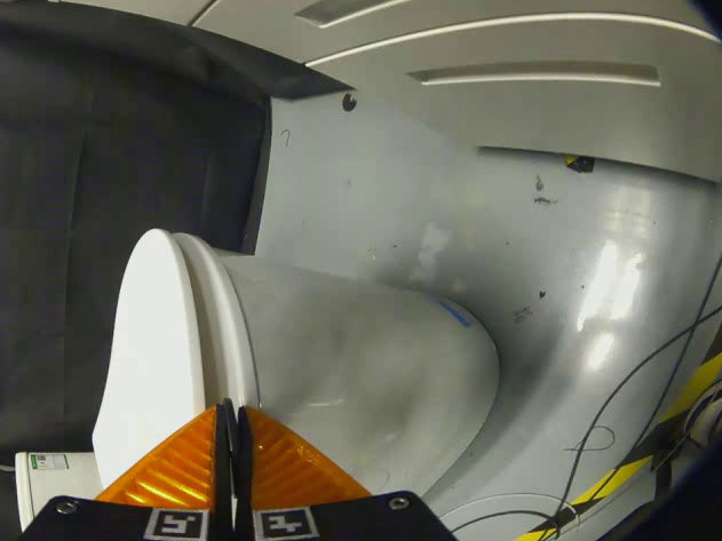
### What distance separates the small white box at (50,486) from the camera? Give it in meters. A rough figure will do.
0.28 m

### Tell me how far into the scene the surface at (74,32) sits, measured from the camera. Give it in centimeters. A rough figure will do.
56 cm

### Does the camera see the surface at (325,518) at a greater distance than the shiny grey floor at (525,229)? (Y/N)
N

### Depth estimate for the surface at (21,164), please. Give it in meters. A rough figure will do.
0.62 m

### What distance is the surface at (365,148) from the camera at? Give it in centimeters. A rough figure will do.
63 cm

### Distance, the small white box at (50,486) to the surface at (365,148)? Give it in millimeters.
781 mm

